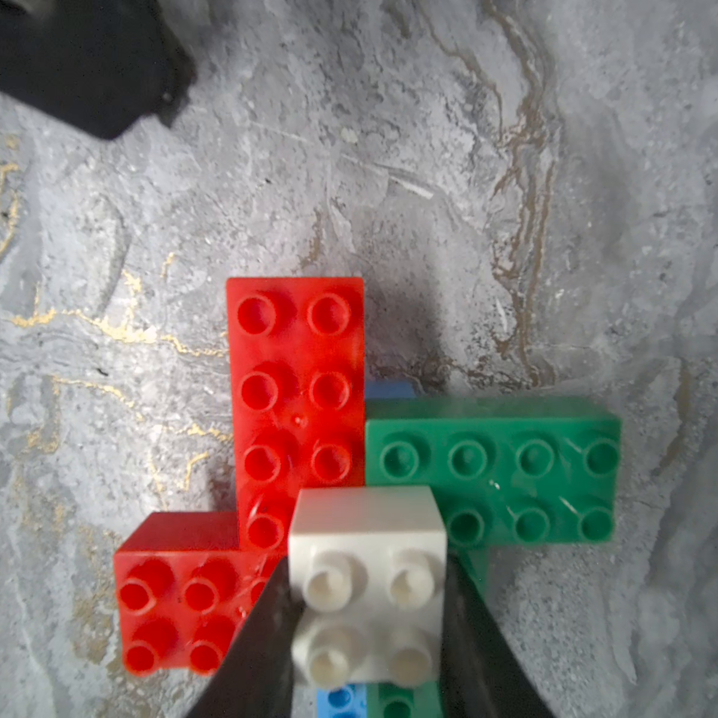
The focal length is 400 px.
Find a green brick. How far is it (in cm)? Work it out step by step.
Location: (515, 459)
Edges: (367, 472), (615, 472)
Span in pixels = 615 − 367 = 248 px
Real span ≈ 5.9 cm
Distance from the camera = focal length × real span ÷ span in pixels = 400 × 5.9 ÷ 248 = 9.5 cm
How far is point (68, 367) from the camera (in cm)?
11.8
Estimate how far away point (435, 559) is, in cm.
8.0
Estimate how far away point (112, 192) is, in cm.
10.9
